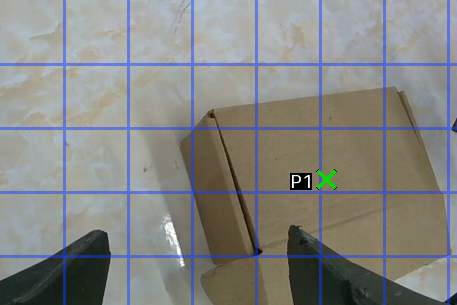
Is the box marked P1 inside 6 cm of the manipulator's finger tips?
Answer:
no
